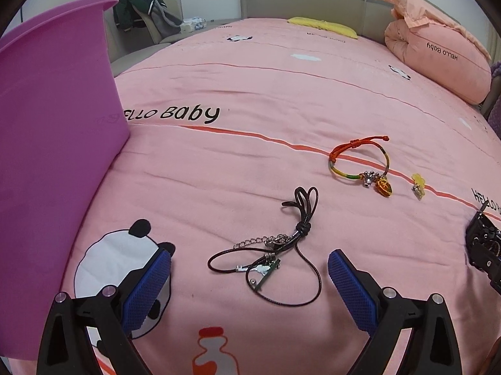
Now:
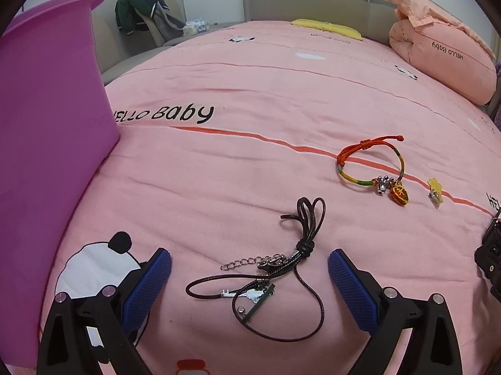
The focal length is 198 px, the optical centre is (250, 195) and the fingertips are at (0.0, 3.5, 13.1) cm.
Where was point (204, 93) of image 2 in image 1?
[209, 95]
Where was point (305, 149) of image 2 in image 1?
[302, 147]
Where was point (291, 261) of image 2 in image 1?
[292, 240]
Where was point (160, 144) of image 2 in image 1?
[171, 142]
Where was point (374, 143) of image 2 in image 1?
[362, 142]
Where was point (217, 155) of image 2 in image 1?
[225, 152]
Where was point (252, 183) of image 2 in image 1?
[257, 176]
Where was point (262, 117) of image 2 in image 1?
[263, 118]
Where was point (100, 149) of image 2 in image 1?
[112, 146]
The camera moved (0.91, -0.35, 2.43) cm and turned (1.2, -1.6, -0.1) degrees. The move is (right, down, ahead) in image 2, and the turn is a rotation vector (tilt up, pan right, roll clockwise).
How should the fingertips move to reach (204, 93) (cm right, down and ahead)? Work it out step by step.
Match in image 1: (209, 95)
Lens distortion: too large to triangulate
Estimated depth ≈ 23.2 cm
Right of the camera ≈ -6.1 cm
Down from the camera ≈ -13.5 cm
Offset = (right, down, depth) - fingertips = (-6.1, -13.5, 23.2) - (0.0, 3.5, 13.1) = (-6.1, -17.0, 10.1) cm
Between the fingers? no
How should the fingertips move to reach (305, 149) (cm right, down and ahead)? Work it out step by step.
Match in image 1: (302, 147)
Lens distortion: small
Without the rotation = (302, 147) rotated by (-1.2, 1.6, 0.1) degrees = (308, 151)
Shift in x = 308 - 305 = 3 px, too small to triangulate
Estimated depth ≈ 16.0 cm
Right of the camera ≈ 4.7 cm
Down from the camera ≈ -3.9 cm
Offset = (right, down, depth) - fingertips = (4.7, -3.9, 16.0) - (0.0, 3.5, 13.1) = (4.7, -7.4, 2.9) cm
Between the fingers? no
